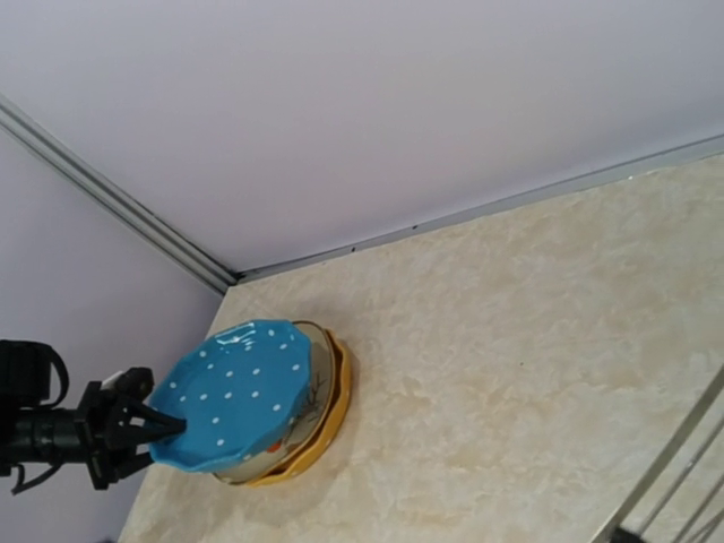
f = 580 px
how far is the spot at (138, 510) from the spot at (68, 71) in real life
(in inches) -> Estimated: 23.4 inches.
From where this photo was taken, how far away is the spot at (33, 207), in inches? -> 30.6 inches, roughly.
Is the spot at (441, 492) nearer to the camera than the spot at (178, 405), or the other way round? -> Closer: the spot at (441, 492)
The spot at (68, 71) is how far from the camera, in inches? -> 26.3 inches from the camera.
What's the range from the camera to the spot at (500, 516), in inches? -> Estimated at 16.0 inches.
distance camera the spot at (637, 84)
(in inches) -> Depth: 18.8 inches.
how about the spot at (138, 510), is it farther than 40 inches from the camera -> No
